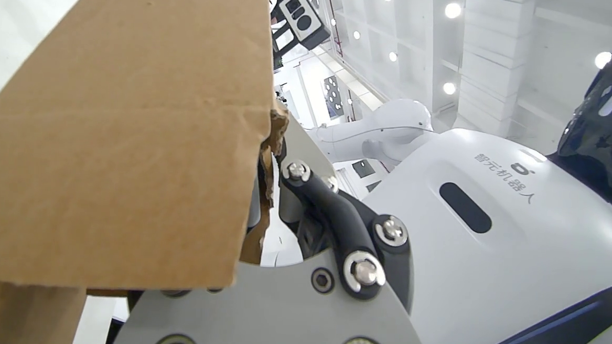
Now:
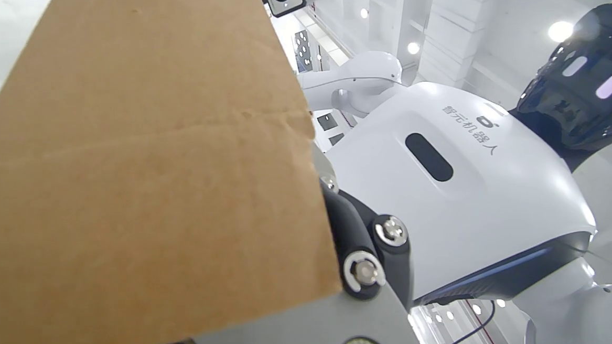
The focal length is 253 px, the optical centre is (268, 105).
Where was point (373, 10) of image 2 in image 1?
[402, 53]
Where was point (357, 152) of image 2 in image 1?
[391, 203]
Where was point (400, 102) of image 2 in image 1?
[431, 151]
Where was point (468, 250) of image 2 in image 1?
[513, 307]
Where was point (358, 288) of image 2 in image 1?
on the gripper
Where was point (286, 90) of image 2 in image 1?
moved
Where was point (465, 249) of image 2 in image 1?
[510, 306]
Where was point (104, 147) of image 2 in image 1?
moved
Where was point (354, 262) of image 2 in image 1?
on the gripper
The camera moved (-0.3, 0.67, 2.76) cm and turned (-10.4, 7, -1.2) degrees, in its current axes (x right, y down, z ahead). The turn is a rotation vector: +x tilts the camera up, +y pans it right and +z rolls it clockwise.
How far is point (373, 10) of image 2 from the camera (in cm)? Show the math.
In image 1: (402, 53)
Lens distortion: small
Without the rotation = (402, 53) rotated by (10.4, -7, 1.2) degrees = (372, 10)
Parallax in x = 372 - 373 = -1 px, too small to triangulate
Estimated depth ≈ 650.3 cm
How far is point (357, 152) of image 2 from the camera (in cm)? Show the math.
In image 1: (391, 203)
Lens distortion: small
Without the rotation = (391, 203) rotated by (10.4, -7, 1.2) degrees = (348, 152)
Parallax in x = 348 - 357 = -9 px, too small to triangulate
Estimated depth ≈ 36.4 cm
